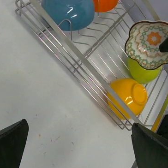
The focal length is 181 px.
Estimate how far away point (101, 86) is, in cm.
48.1
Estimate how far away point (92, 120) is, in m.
0.447
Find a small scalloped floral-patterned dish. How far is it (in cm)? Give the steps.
Pixel: (150, 42)
Opposite edges: (146, 21), (154, 69)
Apparent size = sqrt((154 - 146)^2 + (69 - 21)^2) = 49 px
Actual size: about 8.9 cm
Distance = focal length * actual size / apparent size = 181 * 8.9 / 49 = 32.9 cm
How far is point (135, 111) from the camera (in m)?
0.432
